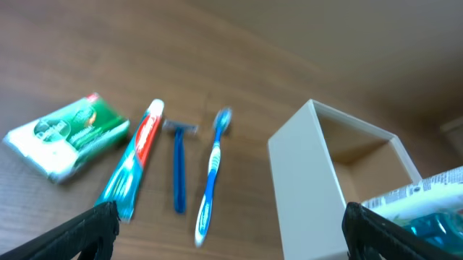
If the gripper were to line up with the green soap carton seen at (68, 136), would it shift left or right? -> left
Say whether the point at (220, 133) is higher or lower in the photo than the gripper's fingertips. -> higher
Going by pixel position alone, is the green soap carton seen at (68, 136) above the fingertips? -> yes
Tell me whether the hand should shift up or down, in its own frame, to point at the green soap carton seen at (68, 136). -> down
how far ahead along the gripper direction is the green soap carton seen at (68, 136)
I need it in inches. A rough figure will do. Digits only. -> 5
